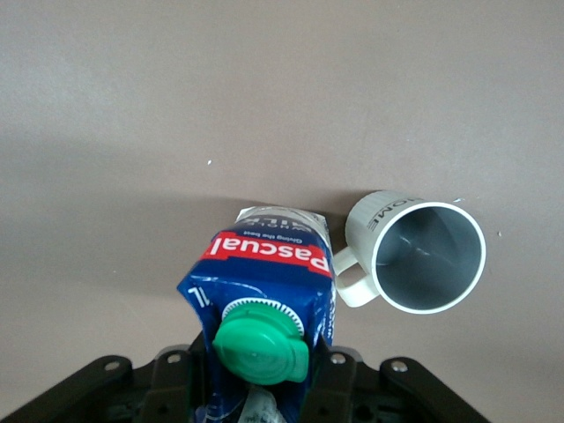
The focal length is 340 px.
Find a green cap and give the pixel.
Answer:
x=262, y=342
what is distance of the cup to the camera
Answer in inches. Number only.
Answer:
12.3
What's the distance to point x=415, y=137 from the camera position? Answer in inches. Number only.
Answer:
12.4
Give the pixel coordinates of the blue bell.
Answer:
not in view
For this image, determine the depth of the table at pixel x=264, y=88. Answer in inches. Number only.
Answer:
11.8
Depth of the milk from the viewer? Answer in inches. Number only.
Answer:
4.8
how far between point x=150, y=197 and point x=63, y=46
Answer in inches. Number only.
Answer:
5.6
